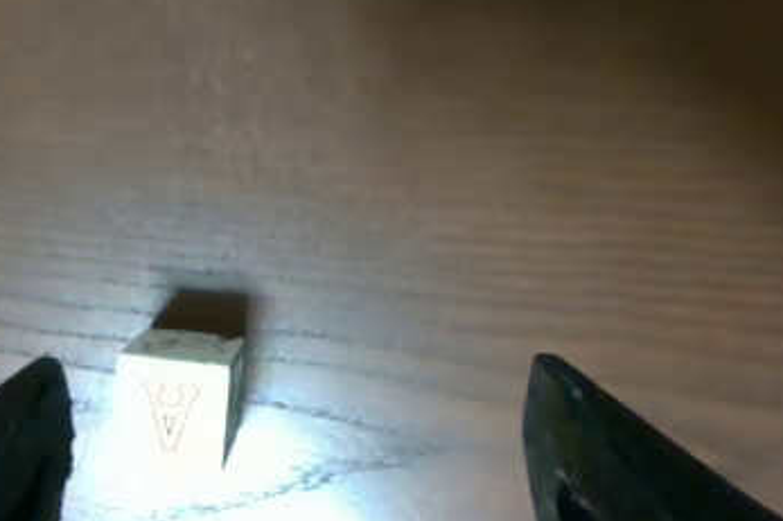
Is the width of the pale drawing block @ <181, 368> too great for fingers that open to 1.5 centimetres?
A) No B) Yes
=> B
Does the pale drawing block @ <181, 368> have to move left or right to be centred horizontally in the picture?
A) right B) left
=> A
